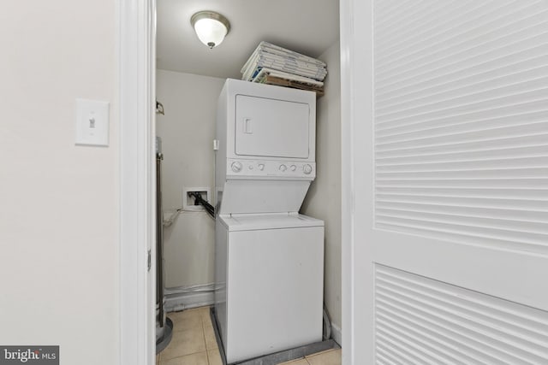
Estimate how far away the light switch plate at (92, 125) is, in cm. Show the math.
Edge pixels: (92, 100), (92, 146)
Actual size ≈ 13.5 cm
Apparent size = 146 − 100 = 46 px
Focal length ≈ 250 px
Distance from the camera = focal length × actual size / apparent size = 250 × 13.5 / 46 = 73.4 cm
